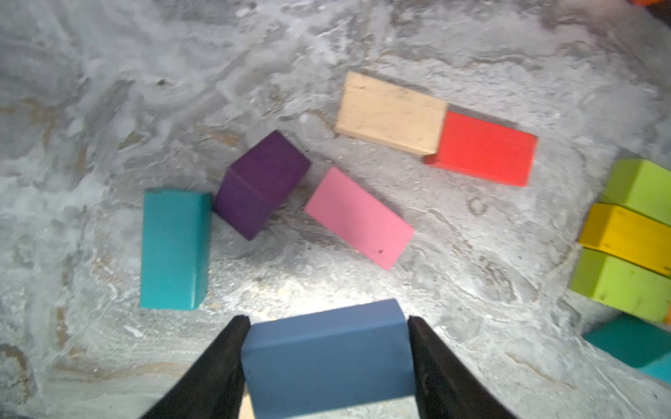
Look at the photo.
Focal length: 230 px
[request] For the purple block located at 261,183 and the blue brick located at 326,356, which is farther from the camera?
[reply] purple block
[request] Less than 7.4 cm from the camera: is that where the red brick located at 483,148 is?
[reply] No
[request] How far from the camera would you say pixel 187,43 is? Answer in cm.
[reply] 13.1
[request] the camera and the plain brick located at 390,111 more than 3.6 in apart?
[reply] Yes
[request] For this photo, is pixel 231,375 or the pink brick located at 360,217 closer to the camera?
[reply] pixel 231,375
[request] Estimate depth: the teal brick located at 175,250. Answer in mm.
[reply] 125
